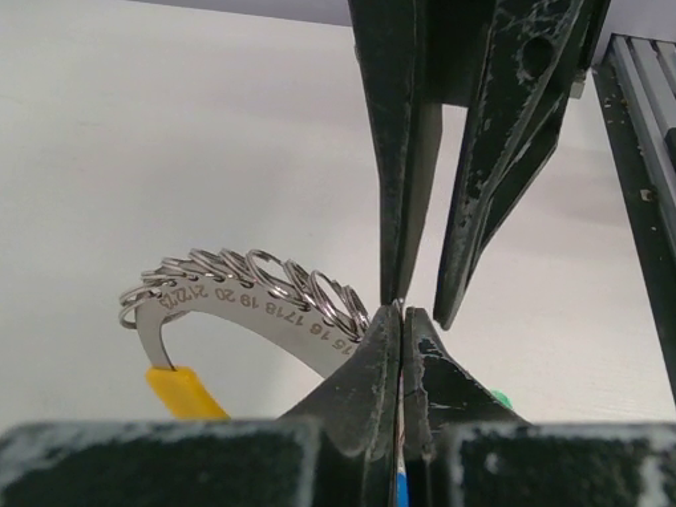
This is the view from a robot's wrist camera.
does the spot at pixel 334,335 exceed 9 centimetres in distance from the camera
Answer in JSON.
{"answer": true}
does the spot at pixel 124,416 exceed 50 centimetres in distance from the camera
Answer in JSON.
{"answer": false}
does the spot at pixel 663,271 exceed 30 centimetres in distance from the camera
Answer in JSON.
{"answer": true}
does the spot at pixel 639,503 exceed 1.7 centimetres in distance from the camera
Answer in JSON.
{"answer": true}
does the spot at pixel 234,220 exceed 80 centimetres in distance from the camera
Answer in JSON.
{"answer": false}
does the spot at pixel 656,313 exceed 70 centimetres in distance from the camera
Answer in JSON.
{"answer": false}
